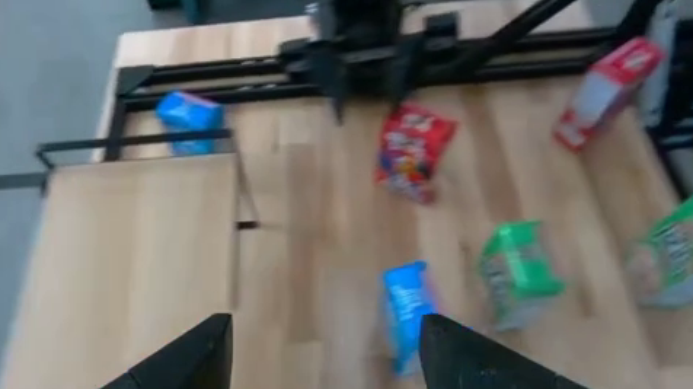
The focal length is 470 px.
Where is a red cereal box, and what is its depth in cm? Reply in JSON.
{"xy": [418, 133], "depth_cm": 51.3}
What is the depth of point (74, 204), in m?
0.474
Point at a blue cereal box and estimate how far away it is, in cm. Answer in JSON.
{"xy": [408, 289], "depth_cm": 42.4}
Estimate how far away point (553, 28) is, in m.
0.727
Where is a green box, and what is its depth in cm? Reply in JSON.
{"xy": [524, 284], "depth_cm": 42.1}
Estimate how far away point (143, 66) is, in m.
0.742
